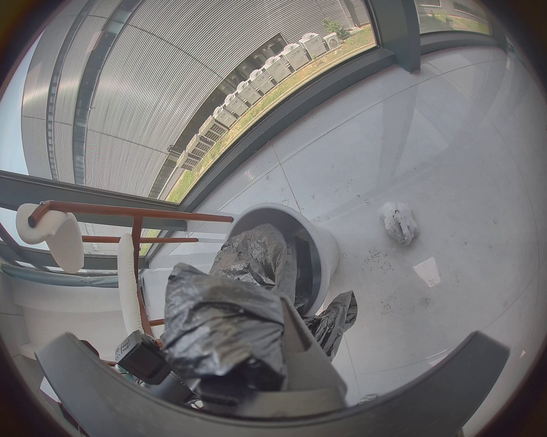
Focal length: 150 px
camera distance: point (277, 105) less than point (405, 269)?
no
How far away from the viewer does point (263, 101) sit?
around 50 centimetres
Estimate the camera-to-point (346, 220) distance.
around 39 centimetres
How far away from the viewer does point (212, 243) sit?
around 74 centimetres
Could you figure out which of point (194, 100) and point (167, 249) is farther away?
point (167, 249)
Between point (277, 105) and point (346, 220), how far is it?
around 53 centimetres
